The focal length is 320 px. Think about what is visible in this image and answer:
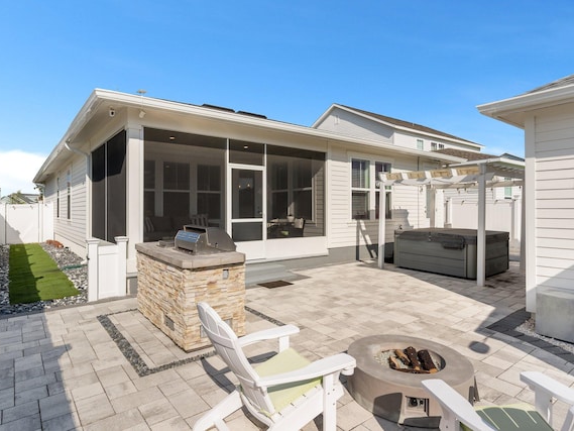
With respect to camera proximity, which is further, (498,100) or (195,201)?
(195,201)

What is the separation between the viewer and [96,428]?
6.89ft

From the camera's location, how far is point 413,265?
7.69 metres

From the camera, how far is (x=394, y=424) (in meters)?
2.17

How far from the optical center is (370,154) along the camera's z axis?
29.8 feet

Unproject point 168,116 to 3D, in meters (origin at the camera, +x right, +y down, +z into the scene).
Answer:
(-2.10, -1.75, 5.64)

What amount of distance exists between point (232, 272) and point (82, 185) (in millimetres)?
7572

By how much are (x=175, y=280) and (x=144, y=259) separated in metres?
1.13

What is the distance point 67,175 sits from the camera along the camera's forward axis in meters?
11.3

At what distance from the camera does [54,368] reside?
9.50 ft

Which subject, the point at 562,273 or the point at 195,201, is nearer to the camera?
the point at 562,273

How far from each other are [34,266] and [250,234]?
19.6ft

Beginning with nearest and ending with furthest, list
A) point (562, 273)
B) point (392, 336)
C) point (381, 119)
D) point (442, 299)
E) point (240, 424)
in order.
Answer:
point (240, 424), point (392, 336), point (562, 273), point (442, 299), point (381, 119)

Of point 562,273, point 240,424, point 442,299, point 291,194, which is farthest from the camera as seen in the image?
point 291,194

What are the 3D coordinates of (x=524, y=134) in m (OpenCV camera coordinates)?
(3.21, -1.09, 4.36)

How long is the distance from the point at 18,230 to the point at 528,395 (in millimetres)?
18023

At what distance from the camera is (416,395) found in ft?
6.86

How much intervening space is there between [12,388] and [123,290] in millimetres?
2795

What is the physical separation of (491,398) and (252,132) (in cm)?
579

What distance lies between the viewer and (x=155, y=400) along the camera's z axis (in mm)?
2426

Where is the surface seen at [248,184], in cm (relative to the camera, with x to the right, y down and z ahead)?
(-81, -66, 675)

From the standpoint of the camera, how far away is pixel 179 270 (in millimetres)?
3331
